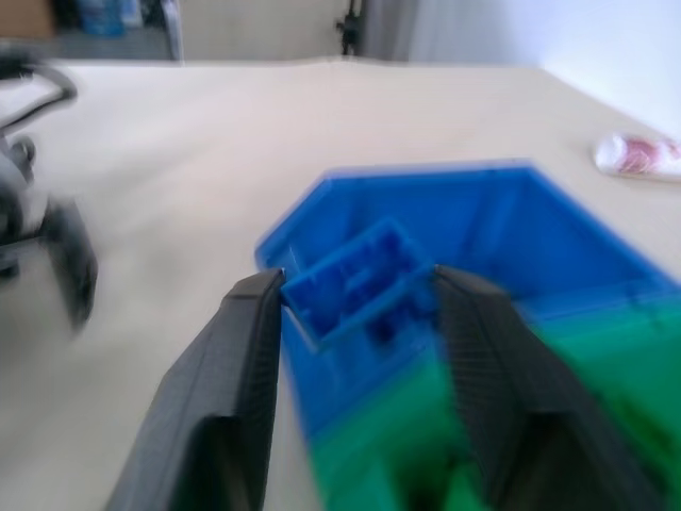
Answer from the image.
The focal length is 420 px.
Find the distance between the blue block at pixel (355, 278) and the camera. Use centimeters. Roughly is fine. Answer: 11 centimeters
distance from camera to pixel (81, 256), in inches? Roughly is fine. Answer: 7 inches
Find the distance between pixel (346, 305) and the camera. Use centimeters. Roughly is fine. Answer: 10 centimeters
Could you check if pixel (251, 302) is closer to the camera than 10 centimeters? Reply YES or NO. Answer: YES
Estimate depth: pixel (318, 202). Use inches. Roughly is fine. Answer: 9 inches
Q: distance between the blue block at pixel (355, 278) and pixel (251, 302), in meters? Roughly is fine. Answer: 0.04 meters
